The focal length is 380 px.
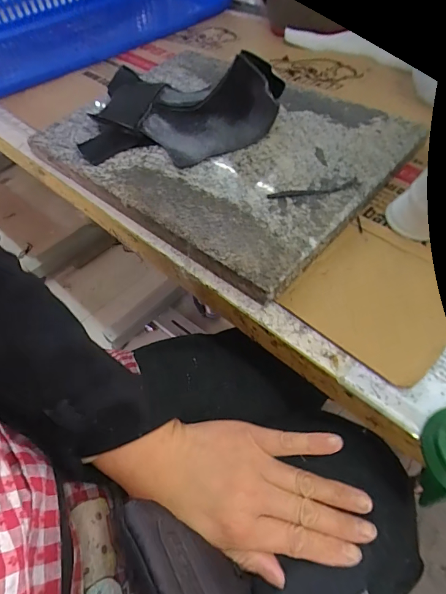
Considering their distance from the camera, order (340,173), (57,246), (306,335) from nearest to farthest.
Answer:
(306,335) → (340,173) → (57,246)

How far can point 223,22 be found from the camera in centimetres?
73.8

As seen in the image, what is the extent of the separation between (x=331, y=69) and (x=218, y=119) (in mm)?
263

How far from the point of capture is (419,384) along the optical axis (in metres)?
0.280

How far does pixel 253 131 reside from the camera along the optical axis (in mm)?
442

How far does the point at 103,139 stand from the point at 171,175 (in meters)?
0.116

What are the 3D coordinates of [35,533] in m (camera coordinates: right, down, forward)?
(-0.105, 0.132, 0.210)

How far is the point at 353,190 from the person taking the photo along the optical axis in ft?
1.222

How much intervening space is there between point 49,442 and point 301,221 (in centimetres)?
27.6

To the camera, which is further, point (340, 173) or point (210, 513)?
point (340, 173)

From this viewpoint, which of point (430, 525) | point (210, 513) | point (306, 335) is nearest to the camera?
point (210, 513)

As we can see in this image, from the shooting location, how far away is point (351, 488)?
0.916 ft

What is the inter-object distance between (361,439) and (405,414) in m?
0.076

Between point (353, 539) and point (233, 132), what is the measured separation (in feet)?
1.368

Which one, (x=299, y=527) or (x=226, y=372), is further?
(x=226, y=372)

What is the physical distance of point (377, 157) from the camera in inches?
15.85

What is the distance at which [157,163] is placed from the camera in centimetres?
43.2

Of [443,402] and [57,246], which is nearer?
[443,402]

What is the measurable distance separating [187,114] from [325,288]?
0.293 meters

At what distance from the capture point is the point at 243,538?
25.1cm

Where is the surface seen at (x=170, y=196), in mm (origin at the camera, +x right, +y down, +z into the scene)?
(-54, -104, 389)

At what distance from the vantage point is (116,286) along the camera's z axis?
1325 mm

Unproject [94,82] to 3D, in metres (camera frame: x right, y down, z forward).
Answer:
(-0.217, -0.363, 0.635)
